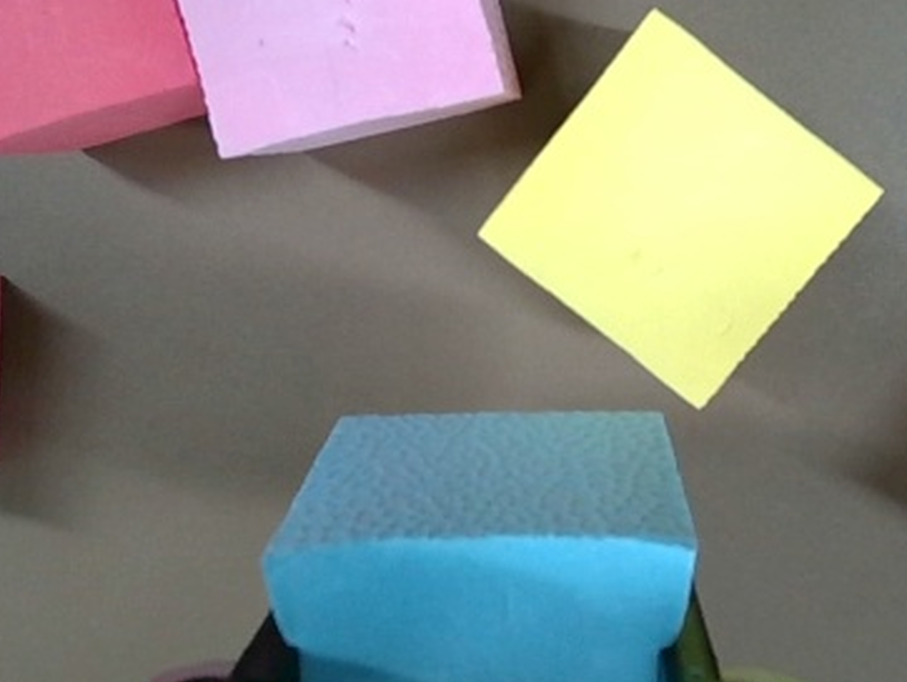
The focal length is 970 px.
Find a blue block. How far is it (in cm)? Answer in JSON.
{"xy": [479, 575], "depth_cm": 12.6}
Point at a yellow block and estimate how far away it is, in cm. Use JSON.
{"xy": [680, 206], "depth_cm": 20.3}
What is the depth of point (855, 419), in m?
0.27
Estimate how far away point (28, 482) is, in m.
0.28
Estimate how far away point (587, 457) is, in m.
0.15
